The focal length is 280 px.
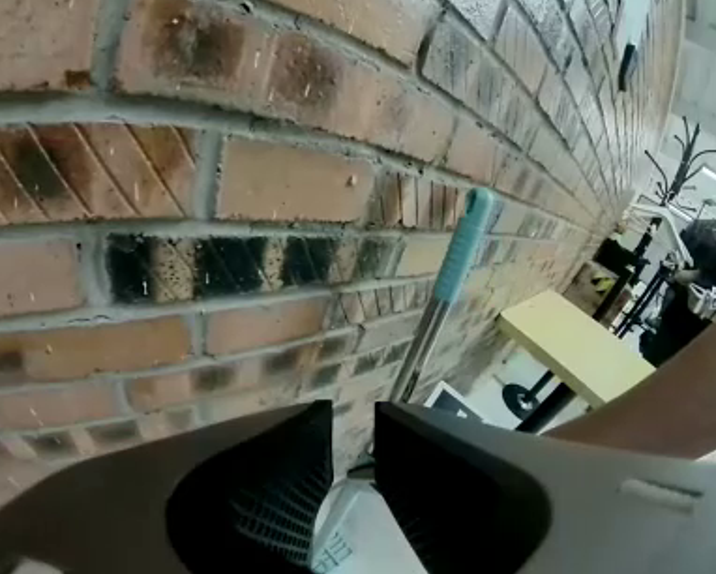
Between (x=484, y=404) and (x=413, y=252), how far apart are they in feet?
5.143

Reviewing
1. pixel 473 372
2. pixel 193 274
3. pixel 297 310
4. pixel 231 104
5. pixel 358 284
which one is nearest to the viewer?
pixel 231 104

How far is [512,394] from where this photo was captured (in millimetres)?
1606

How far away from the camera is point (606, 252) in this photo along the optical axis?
193.5 centimetres

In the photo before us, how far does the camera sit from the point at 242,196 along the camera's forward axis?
156mm

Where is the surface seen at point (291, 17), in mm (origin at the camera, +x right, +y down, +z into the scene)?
(-33, -137, 106)

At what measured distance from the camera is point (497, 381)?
1697 millimetres

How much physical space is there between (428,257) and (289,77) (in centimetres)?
24.7

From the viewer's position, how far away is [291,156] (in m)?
0.158

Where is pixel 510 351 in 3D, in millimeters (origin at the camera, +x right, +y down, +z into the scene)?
(921, 398, 1585)

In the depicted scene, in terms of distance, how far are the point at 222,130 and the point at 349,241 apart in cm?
13.3

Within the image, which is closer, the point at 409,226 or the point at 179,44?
the point at 179,44

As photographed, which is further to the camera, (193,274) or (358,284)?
(358,284)

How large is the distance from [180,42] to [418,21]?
14.9cm

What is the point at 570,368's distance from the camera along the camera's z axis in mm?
608

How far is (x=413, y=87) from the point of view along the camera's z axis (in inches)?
6.87

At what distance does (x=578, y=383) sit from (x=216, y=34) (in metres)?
0.852

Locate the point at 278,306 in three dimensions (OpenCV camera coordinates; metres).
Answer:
(-0.067, 0.017, 0.231)

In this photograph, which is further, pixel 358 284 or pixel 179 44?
pixel 358 284

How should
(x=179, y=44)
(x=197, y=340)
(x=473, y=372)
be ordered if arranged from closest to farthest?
1. (x=179, y=44)
2. (x=197, y=340)
3. (x=473, y=372)

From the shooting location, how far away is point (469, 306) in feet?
1.778

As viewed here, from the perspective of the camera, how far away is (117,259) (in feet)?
0.427

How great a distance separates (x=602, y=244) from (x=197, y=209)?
9.348ft
